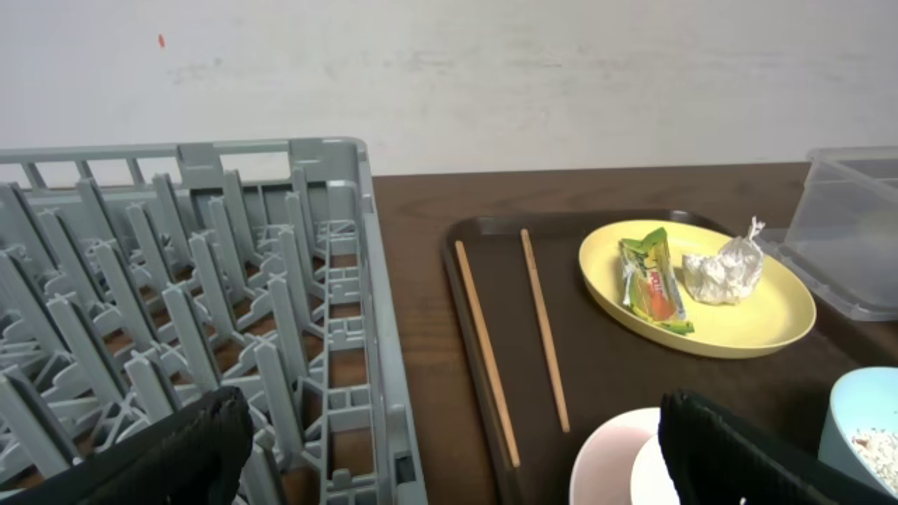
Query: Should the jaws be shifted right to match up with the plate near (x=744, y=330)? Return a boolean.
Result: True
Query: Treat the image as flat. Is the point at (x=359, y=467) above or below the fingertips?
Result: Below
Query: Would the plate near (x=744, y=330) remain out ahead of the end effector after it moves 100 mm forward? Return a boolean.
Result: True
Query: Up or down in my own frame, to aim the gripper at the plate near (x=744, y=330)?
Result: Down
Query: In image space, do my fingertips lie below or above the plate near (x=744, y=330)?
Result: Below
